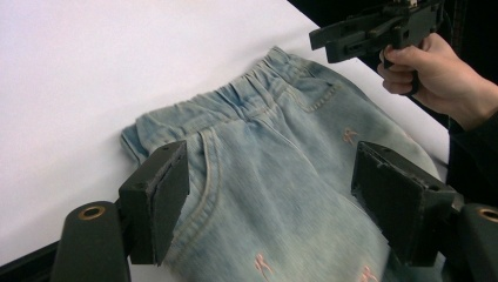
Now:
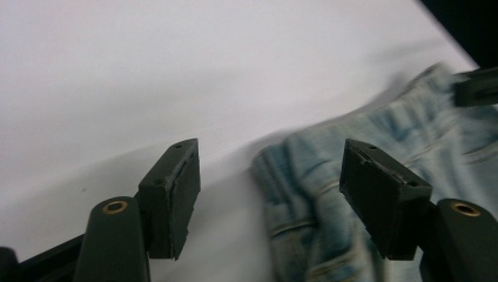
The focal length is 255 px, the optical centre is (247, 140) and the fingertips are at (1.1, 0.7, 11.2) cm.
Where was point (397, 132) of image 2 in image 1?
[240, 100]
